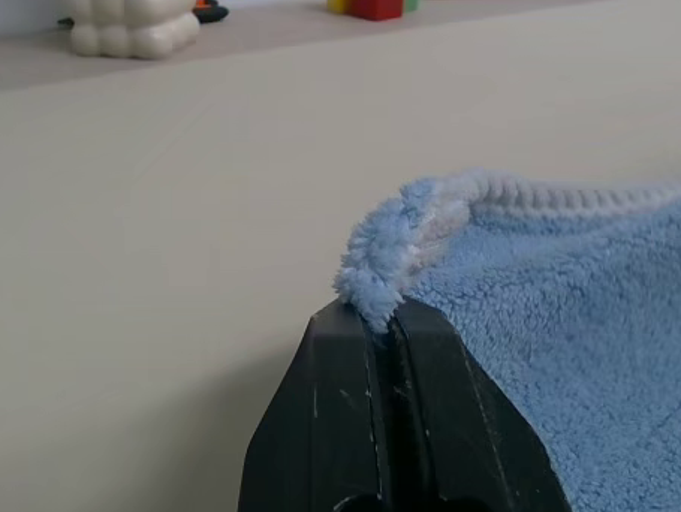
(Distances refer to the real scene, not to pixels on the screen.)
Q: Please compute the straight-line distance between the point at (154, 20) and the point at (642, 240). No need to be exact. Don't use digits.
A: forty-three centimetres
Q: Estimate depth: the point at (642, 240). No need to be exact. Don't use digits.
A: fourteen centimetres
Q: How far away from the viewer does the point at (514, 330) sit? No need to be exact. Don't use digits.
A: eleven centimetres
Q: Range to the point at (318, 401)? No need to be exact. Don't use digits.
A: seven centimetres
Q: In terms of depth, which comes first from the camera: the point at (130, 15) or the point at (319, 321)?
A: the point at (319, 321)
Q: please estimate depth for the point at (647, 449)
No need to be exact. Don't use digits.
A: eleven centimetres
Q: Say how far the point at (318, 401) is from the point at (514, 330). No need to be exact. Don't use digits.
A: six centimetres
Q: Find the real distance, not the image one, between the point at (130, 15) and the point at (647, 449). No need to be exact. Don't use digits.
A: forty-seven centimetres
